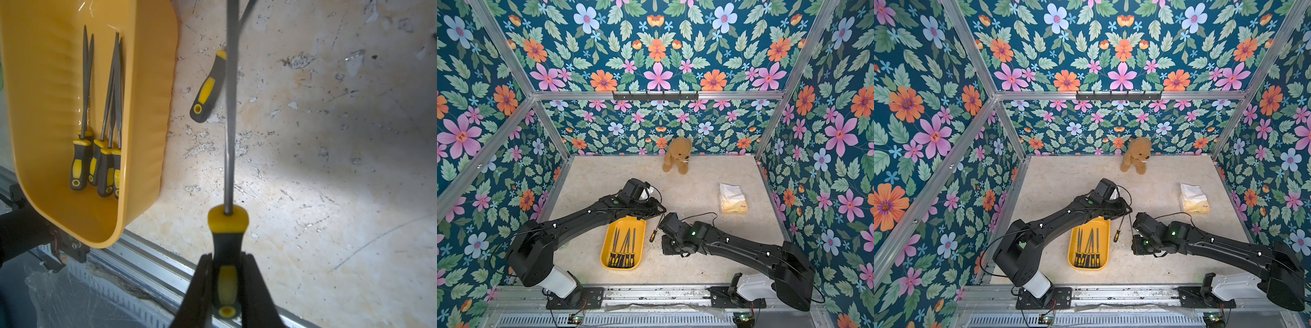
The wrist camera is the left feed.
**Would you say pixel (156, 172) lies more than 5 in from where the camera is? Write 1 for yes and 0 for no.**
1

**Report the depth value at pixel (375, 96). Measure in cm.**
13.2 cm

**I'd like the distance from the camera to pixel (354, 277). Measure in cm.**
16.3 cm

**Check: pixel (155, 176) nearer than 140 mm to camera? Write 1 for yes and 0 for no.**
0

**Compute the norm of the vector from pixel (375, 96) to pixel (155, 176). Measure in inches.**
7.8 in

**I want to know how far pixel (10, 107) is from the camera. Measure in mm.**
183 mm

